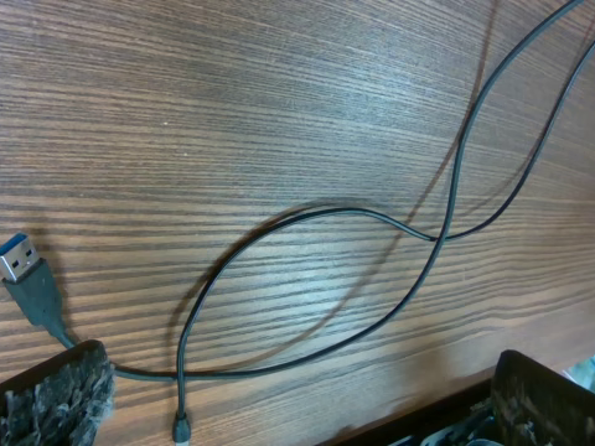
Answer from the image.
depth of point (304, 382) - 283 mm
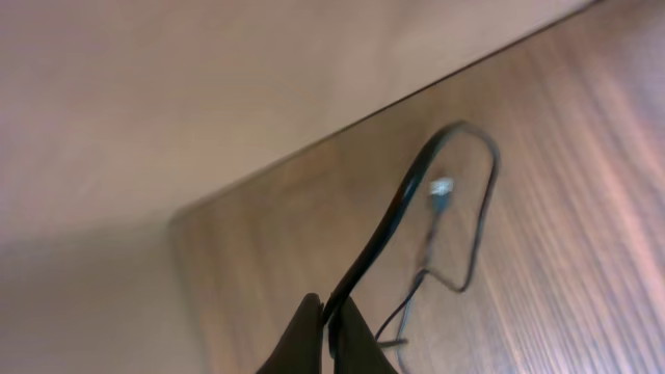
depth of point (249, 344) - 516 mm
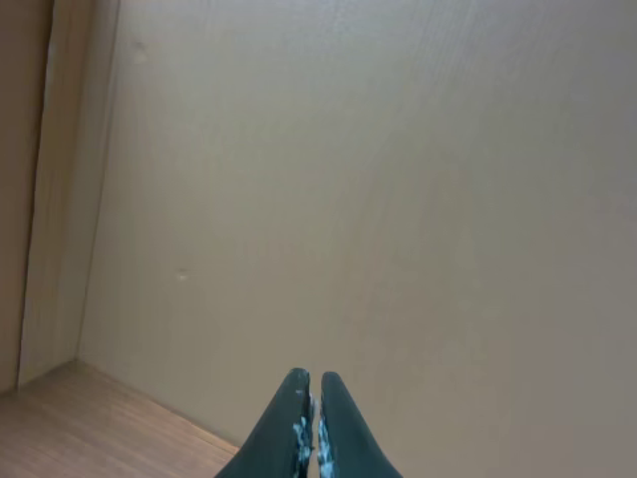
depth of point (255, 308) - 633 mm
